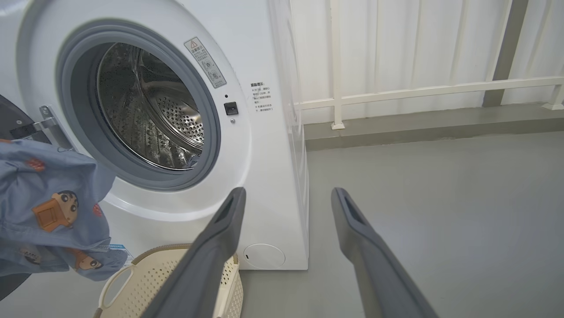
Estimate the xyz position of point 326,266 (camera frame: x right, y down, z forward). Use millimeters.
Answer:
(119, 284, 568)

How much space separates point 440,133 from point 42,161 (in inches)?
50.44

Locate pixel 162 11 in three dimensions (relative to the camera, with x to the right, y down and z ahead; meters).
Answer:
(-0.174, -0.214, 0.306)

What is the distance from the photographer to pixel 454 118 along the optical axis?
1.035m

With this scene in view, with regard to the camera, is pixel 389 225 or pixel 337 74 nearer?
pixel 389 225

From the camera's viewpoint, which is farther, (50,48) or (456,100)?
(456,100)

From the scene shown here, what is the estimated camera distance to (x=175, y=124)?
71.5 cm

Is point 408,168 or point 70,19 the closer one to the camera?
point 70,19

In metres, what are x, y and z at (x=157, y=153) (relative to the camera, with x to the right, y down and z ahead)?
(-0.343, -0.013, 0.595)

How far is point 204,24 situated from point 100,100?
351 mm

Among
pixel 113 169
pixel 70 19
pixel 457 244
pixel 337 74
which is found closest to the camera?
pixel 70 19

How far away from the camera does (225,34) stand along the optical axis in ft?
0.987

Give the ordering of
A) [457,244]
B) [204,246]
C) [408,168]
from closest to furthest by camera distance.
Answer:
[204,246] < [457,244] < [408,168]

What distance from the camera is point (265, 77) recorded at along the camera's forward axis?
0.324 metres

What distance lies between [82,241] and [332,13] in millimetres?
1043

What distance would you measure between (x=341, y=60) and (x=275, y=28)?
811 mm

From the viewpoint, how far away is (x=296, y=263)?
527 millimetres

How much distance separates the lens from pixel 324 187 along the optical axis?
85.1cm

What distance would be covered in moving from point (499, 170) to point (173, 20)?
1.086 meters

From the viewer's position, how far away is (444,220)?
2.049 feet

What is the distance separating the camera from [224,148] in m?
0.415

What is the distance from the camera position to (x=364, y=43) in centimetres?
97.3

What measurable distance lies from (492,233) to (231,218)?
2.549 ft
